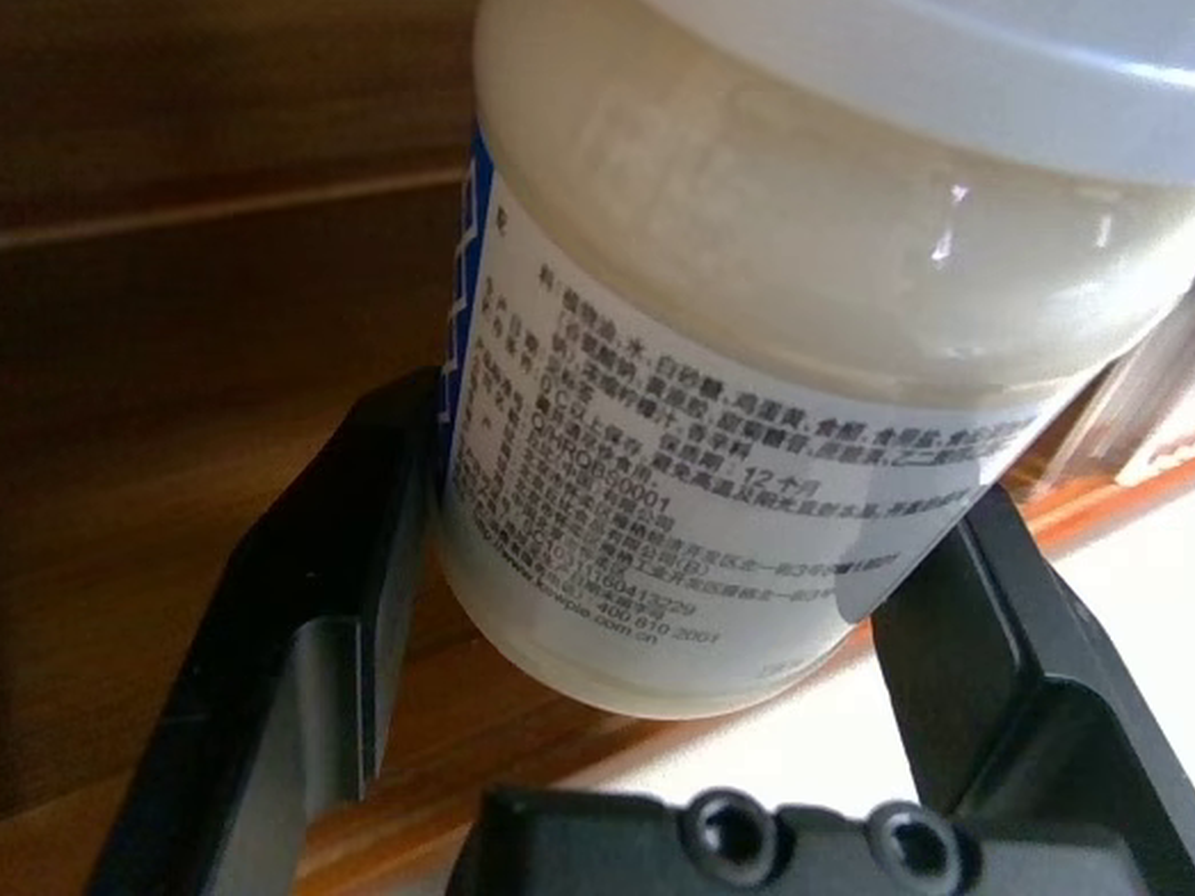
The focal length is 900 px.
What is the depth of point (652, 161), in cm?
5.5
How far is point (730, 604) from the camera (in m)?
0.072
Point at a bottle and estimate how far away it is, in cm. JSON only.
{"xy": [869, 117], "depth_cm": 5.2}
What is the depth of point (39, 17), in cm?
9.2
